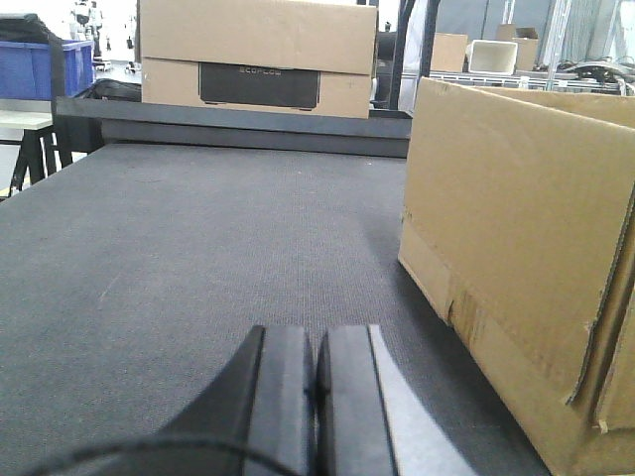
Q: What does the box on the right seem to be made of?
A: Brown cardboard
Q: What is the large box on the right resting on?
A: The large box on the right is resting on a dark, flat surface.
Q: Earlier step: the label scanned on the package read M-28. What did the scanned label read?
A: The scanned label read M-28.
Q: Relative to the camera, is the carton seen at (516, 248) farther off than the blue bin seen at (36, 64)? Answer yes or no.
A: No.
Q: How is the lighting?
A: Bright and even
